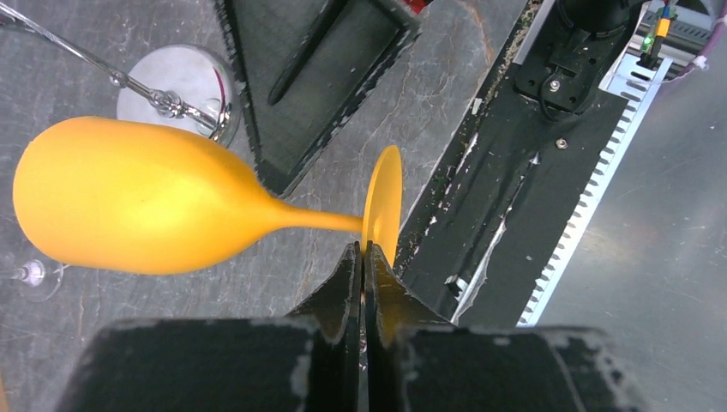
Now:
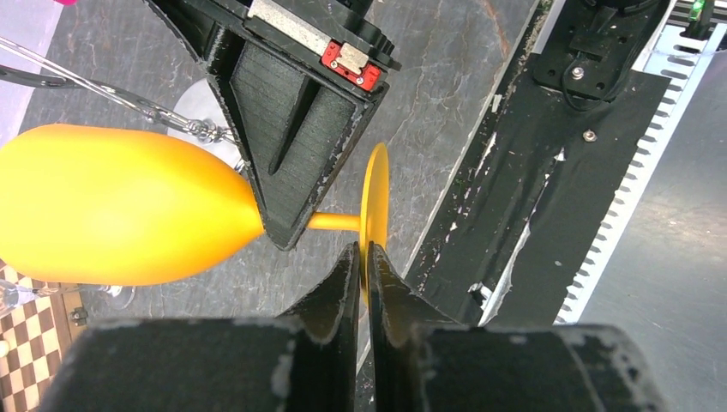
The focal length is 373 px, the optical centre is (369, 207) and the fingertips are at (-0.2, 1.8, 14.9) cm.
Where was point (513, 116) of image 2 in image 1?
[494, 119]
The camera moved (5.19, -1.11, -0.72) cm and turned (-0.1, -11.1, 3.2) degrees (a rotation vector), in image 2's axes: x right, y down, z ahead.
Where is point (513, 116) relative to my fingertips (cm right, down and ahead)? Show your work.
In image 1: (494, 119)
Lens distortion: small
With the camera's turn undone = (494, 119) rotated by (0.1, 11.1, -3.2) degrees = (575, 101)
Disparity in x = 575 - 513 = 62 px
Pixels from centre = 575 - 369 = 206 px
Depth = (focal length * move right - pixels from centre * move ahead) / disparity = (373 * 5.19 - 206 * (-0.72)) / 62 = (1935.87 - (-148.32)) / 62 = 2084.19 / 62 = 33.6 cm
Right of the camera = (x - centre x) * depth / focal length = (513 - 369) * 33.6 / 373 = 13.0 cm
Down from the camera = (y - centre y) * depth / focal length = (116 - 207) * 33.6 / 373 = -8.2 cm
Offset = (right, down, depth) - fingertips = (13.0, -8.2, 33.6) - (-0.2, 1.8, 14.9) = (13.2, -10.0, 18.7) cm
Between the fingers? no
